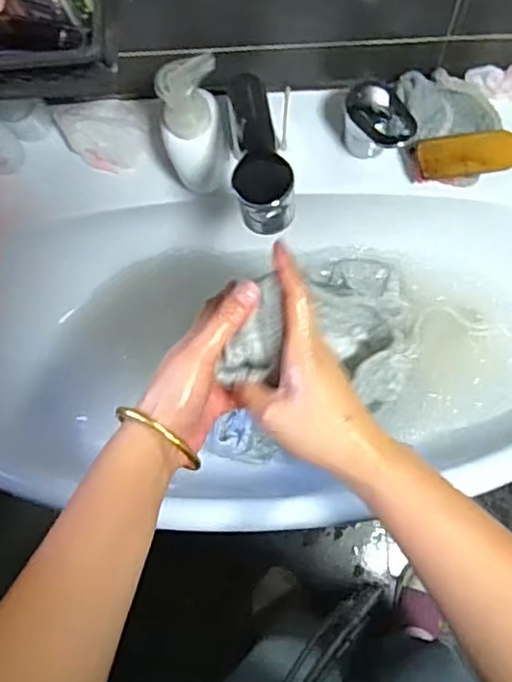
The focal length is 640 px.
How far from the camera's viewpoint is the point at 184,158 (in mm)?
613

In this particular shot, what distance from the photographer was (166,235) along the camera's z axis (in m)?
0.745

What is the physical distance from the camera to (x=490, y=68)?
2.183 feet

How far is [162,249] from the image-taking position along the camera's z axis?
74.9cm

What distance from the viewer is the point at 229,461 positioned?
2.391ft

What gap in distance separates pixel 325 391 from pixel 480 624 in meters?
0.162

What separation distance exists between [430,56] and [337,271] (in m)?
0.250

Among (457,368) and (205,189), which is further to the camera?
(457,368)

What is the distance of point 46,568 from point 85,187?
43.7 cm

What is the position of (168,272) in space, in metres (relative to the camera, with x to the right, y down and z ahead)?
(-0.099, -0.081, 0.760)

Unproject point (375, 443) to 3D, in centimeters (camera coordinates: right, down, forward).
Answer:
(7.7, 6.5, 40.5)

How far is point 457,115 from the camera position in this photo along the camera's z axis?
660 millimetres

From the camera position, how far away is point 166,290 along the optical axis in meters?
0.763

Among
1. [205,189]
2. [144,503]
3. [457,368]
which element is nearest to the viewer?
[144,503]

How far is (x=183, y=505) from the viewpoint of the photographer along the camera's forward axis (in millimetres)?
647

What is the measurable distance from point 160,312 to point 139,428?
0.365 meters

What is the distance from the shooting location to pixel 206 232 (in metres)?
0.756

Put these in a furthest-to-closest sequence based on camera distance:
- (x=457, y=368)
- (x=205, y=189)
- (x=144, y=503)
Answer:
(x=457, y=368), (x=205, y=189), (x=144, y=503)

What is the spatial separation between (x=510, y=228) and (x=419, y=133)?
0.168 m

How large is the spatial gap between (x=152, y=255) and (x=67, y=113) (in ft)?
0.566

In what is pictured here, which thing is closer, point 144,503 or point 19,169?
point 144,503

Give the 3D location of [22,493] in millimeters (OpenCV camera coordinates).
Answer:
(-244, 161, 700)
